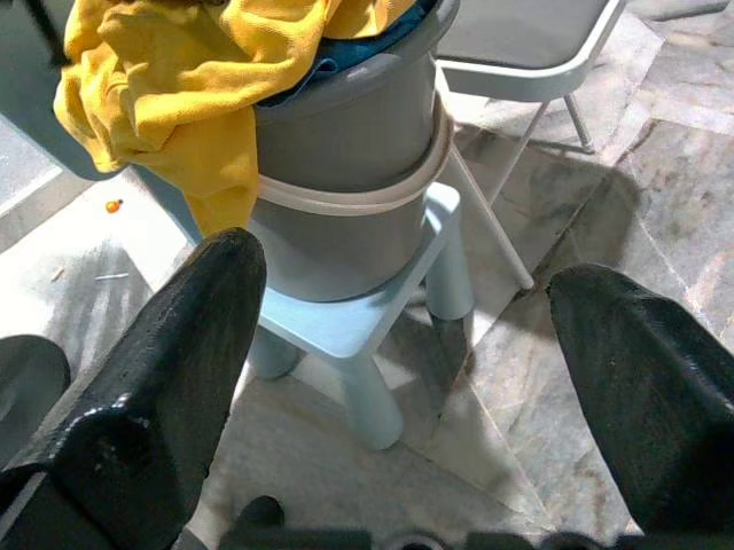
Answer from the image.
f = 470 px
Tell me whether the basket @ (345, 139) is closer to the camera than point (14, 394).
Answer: yes
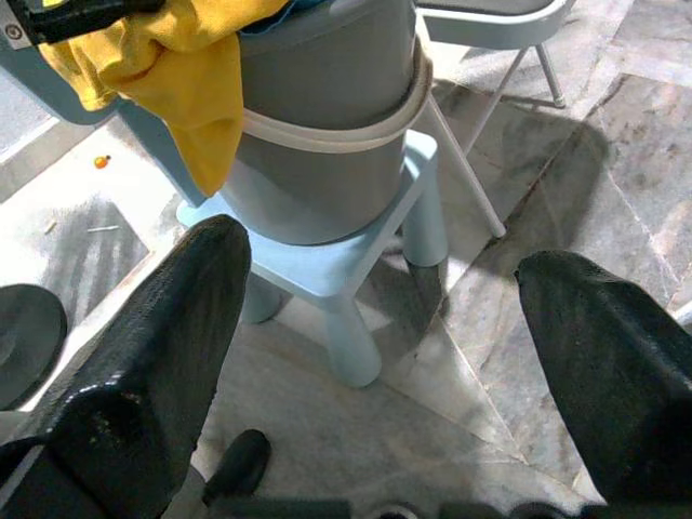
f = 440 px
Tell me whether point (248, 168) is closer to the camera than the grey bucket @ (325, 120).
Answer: no
